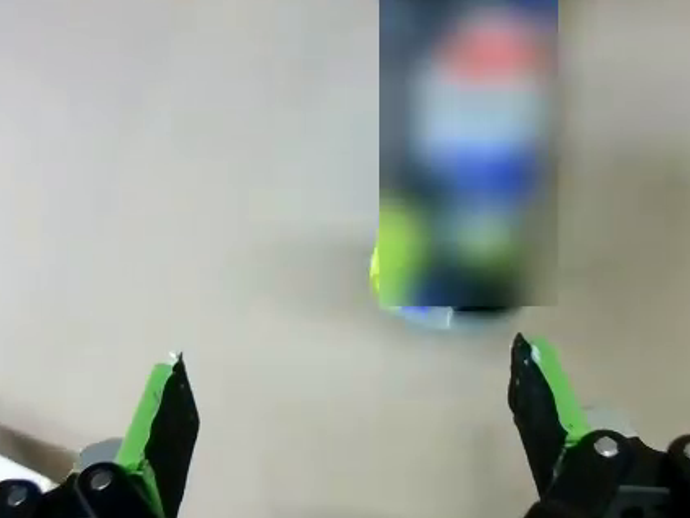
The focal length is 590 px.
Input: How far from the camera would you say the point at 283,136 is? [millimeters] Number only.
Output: 217
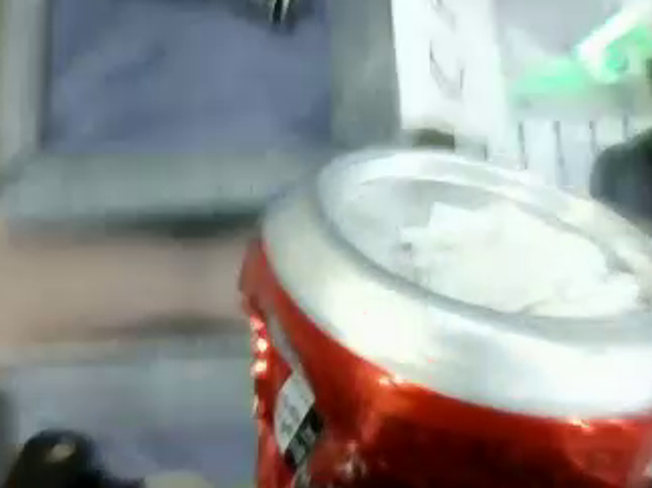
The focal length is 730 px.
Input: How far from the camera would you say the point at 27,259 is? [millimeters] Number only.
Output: 379
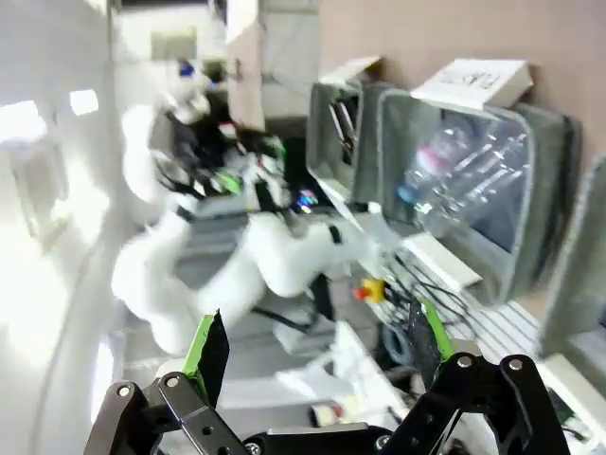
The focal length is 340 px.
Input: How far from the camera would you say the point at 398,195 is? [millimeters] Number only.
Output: 560
